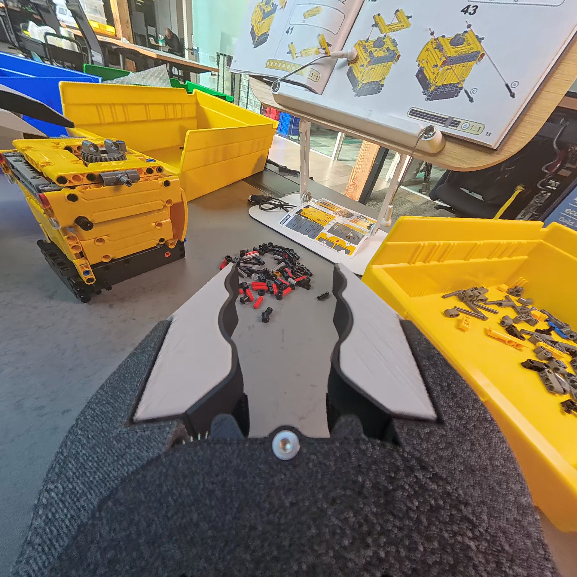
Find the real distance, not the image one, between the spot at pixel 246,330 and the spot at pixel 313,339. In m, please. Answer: 0.063 metres.
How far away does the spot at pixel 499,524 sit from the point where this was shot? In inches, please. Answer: 1.7 inches.
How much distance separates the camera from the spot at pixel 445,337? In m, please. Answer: 0.188 metres.
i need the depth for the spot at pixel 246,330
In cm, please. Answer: 22.0 centimetres.
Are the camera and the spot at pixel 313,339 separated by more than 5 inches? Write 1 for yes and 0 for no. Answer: 1
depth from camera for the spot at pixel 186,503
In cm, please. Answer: 4.3 centimetres.
